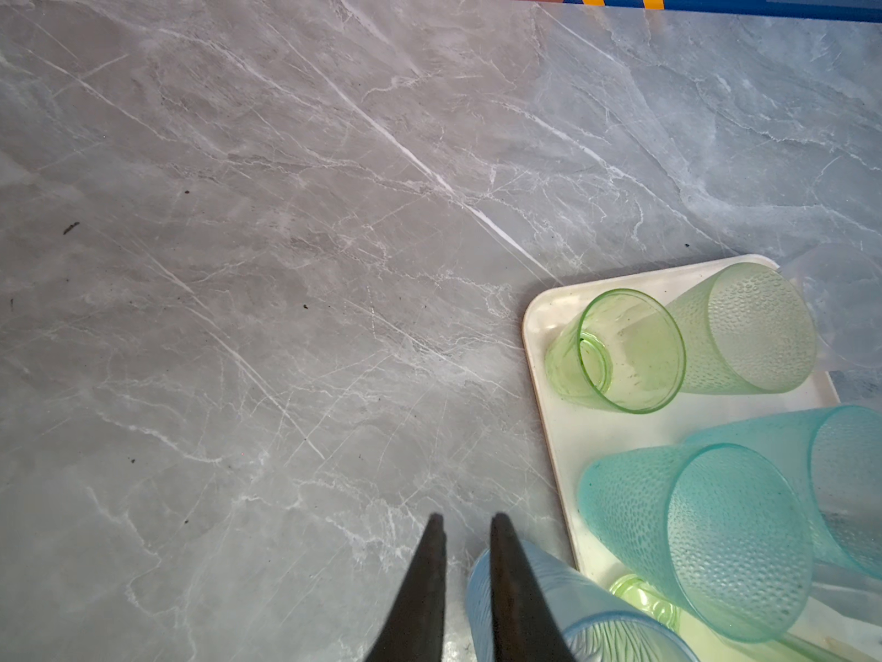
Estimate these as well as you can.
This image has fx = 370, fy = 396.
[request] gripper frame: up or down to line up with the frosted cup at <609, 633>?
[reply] Move the gripper down.
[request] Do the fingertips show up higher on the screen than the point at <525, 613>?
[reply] Yes.
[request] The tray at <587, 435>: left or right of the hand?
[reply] The tray at <587, 435>? right.
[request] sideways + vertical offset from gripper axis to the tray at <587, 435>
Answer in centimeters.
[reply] Go 9.5 centimeters right and 11.6 centimeters down.
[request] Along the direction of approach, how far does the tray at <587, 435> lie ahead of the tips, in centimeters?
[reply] It's 16.2 centimeters.
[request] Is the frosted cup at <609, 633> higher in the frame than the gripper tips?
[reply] No.
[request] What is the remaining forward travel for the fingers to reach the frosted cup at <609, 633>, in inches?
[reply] 0.5 inches.
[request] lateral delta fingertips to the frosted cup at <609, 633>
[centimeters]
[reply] I'd say 5.2 centimeters right.
